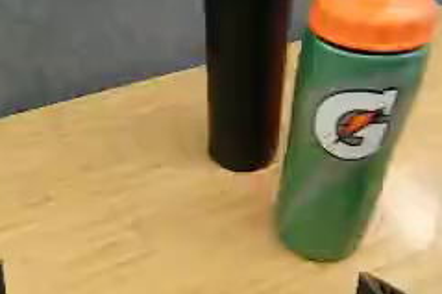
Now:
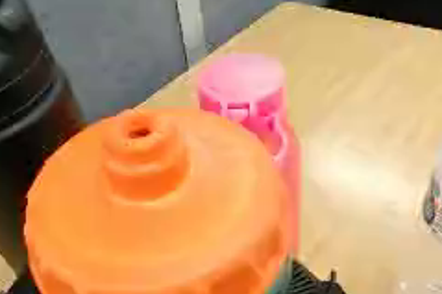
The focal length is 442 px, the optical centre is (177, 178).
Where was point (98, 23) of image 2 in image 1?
out of view
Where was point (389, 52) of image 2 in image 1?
out of view
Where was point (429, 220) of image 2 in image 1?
out of view
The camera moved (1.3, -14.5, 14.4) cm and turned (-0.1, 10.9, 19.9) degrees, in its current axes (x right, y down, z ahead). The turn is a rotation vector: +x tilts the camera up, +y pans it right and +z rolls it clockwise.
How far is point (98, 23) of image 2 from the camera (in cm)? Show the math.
In image 1: out of view, so can't triangulate
Depth: about 49.5 cm
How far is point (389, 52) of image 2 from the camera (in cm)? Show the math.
In image 1: out of view, so can't triangulate
Depth: about 53.8 cm
